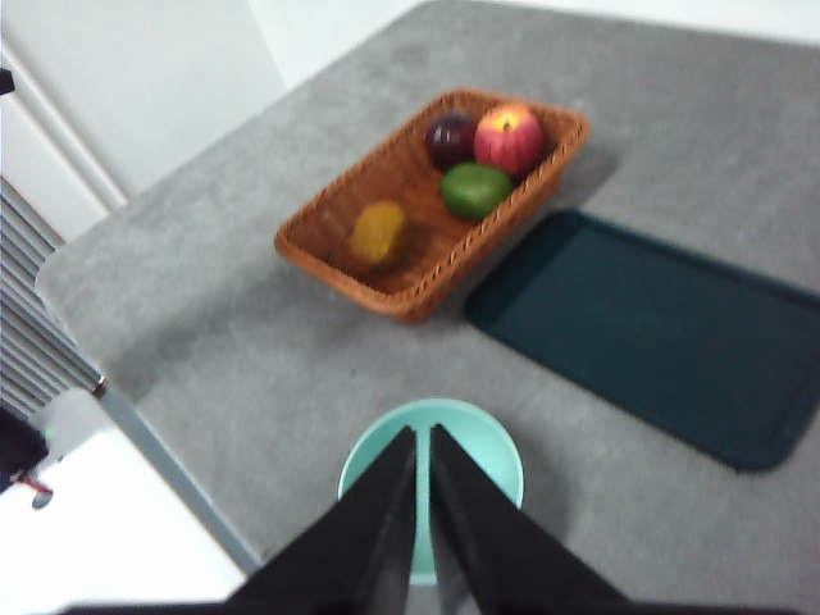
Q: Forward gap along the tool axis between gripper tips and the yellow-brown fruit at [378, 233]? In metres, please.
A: 0.418 m
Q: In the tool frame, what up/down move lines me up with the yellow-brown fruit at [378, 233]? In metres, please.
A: Down by 0.059 m
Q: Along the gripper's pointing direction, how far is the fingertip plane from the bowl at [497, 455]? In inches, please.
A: 8.8 in
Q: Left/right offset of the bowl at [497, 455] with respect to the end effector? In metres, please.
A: Right by 0.052 m
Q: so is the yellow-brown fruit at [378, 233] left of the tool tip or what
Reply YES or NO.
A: YES
